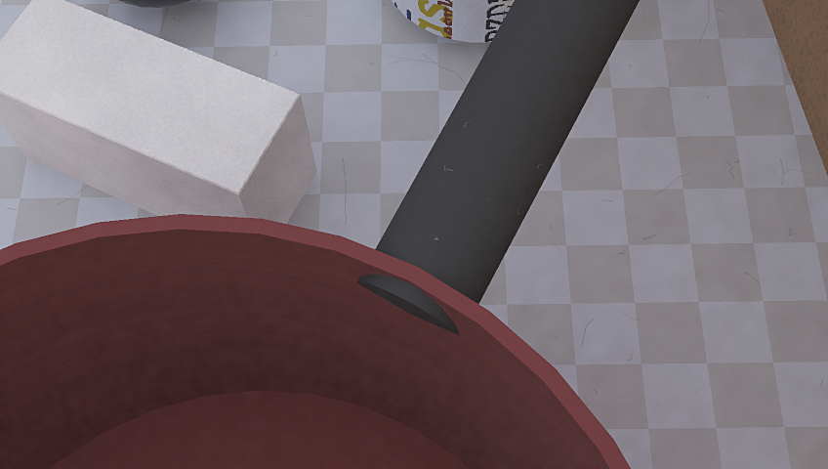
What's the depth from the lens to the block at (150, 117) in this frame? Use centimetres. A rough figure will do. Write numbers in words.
Twenty-five centimetres.

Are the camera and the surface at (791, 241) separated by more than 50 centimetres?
No.

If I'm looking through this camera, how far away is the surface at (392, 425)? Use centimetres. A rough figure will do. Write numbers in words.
Twenty-six centimetres.

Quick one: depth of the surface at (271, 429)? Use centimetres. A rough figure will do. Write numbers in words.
Twenty-six centimetres.

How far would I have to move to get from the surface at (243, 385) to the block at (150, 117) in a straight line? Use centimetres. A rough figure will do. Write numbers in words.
Seven centimetres.

